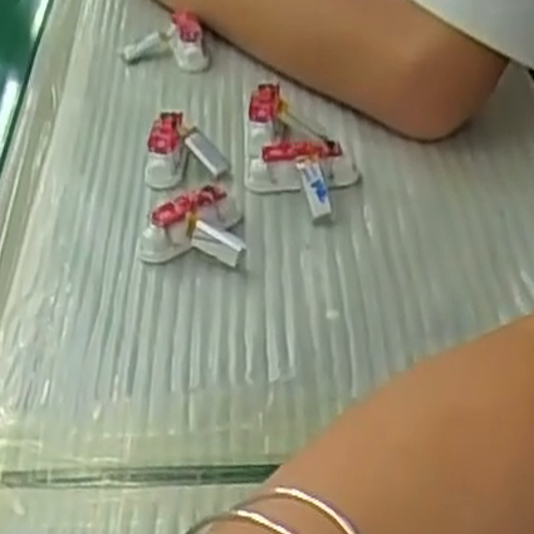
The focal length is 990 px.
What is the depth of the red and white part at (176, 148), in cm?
59.3
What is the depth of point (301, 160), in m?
0.567
